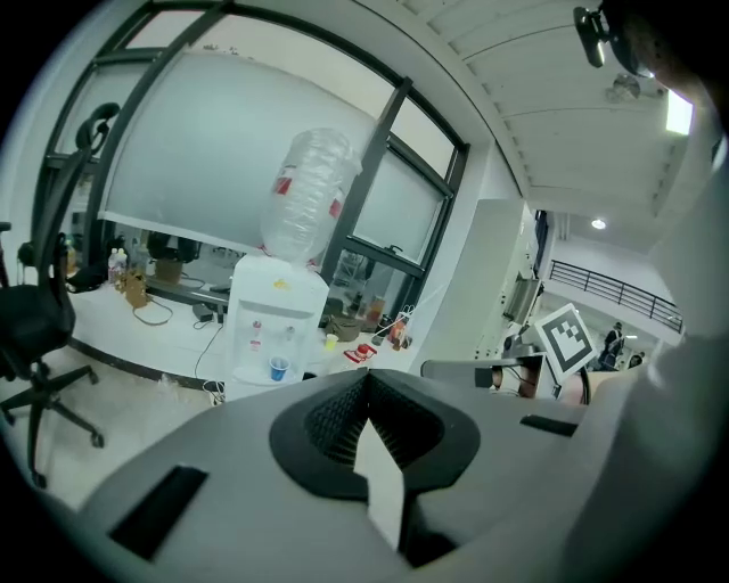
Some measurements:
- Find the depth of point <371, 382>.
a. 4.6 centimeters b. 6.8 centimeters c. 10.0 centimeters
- c
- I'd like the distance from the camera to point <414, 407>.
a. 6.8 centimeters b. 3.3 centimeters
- a
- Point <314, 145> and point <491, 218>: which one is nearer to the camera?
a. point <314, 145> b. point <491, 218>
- a
